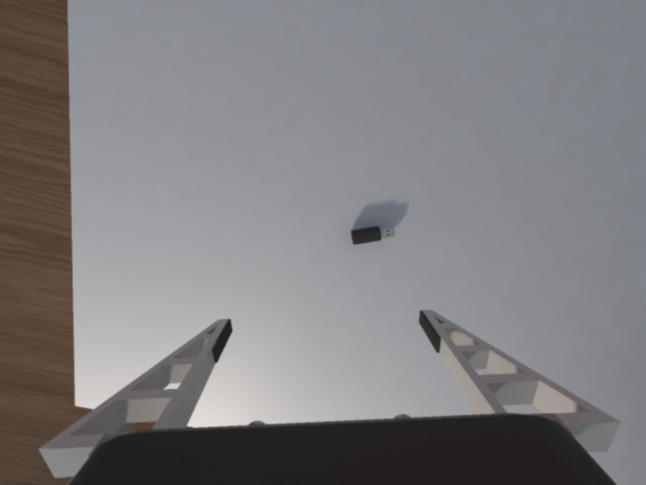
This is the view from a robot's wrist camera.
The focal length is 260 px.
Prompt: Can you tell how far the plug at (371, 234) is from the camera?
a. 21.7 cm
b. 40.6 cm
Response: a.

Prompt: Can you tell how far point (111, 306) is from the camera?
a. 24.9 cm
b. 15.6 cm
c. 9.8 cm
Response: a.

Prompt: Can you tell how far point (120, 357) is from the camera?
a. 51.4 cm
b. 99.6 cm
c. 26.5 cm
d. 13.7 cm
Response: c.

